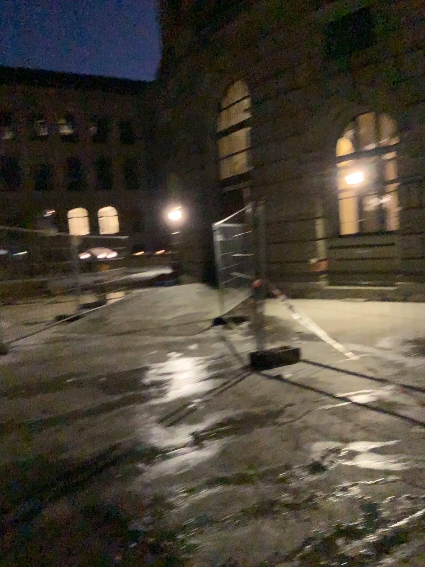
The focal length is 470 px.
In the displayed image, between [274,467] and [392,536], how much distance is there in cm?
92

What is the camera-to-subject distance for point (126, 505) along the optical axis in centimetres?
274

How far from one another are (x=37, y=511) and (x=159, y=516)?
717 millimetres

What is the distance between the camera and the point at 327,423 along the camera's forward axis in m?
3.81

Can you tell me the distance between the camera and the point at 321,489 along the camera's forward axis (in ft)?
9.18

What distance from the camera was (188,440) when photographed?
3.63m

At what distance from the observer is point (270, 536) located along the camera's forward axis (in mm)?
2389

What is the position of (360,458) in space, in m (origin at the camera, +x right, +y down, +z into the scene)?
(1.00, 1.21, 3.16)

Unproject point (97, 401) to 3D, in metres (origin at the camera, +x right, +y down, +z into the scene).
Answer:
(-1.14, 1.23, 4.71)

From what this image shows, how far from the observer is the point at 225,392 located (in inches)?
187

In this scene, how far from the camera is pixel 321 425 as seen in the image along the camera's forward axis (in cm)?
377

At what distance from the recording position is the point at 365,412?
157 inches

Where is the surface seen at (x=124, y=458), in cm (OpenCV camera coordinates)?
(-63, 129, 337)

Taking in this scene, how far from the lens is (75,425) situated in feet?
13.4
